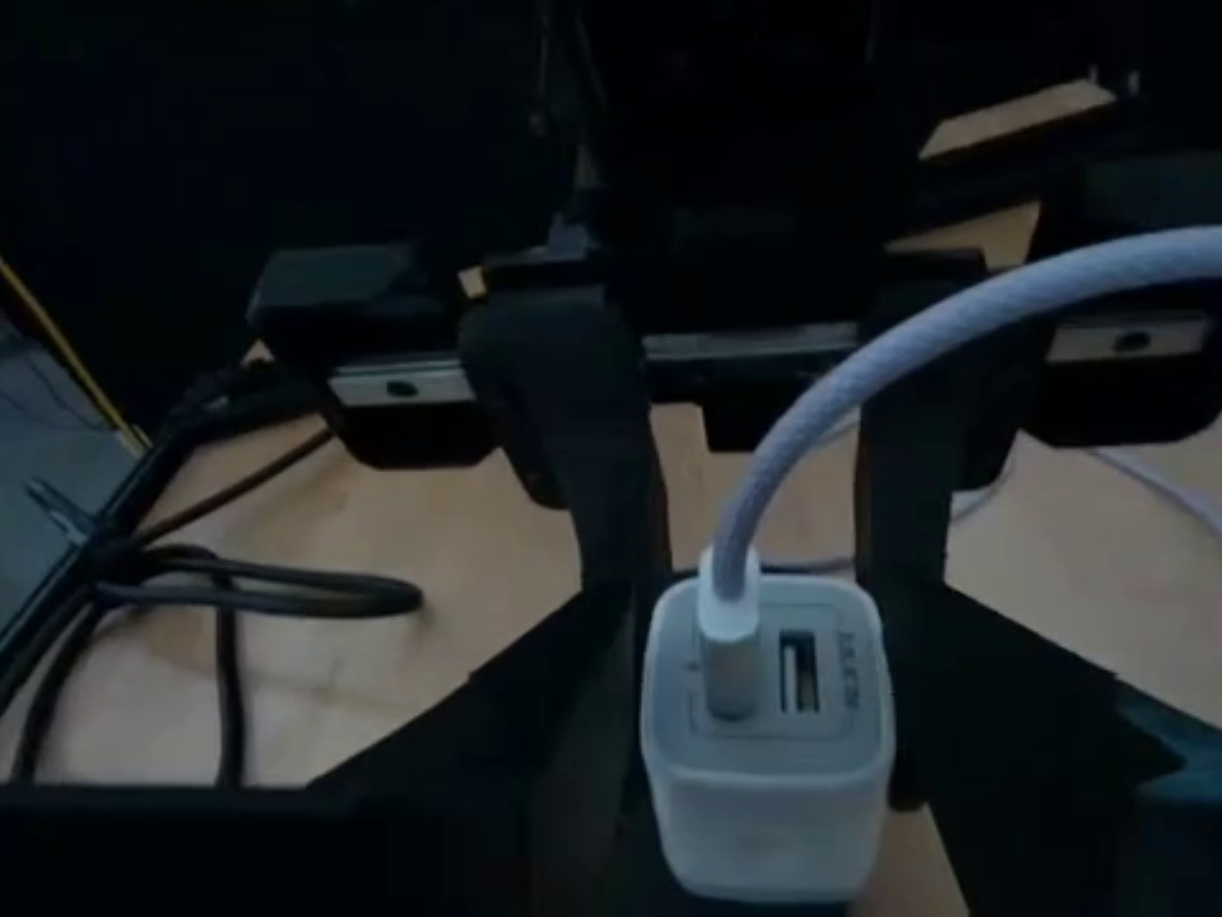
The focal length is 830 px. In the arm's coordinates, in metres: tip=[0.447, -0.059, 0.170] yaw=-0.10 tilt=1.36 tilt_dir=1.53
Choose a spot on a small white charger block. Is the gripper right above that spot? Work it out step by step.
Small white charger block: pixel (770, 778)
Going straight down, the gripper lands at: (760, 629)
Offset right in the image: about -0.002 m
Offset up in the image: about -0.017 m
Image right, in the arm's axes = (cos(yaw), sin(yaw)) = (cos(-0.10), sin(-0.10)) = (0.995, -0.100)
Image up, in the arm's axes = (-sin(yaw), cos(yaw)) = (0.100, 0.995)
Move = offset right * image right + offset up * image up = -0.002 * (0.995, -0.100) + (-0.017) * (0.100, 0.995) = (-0.004, -0.017) m
New position = tip + move = (0.447, -0.059) + (-0.004, -0.017) = (0.443, -0.076) m
Distance to move = sqrt((-0.004)^2 + (-0.017)^2) = 0.017 m
Lined up (within 0.02 m)? 0.017 < 0.02, so yes
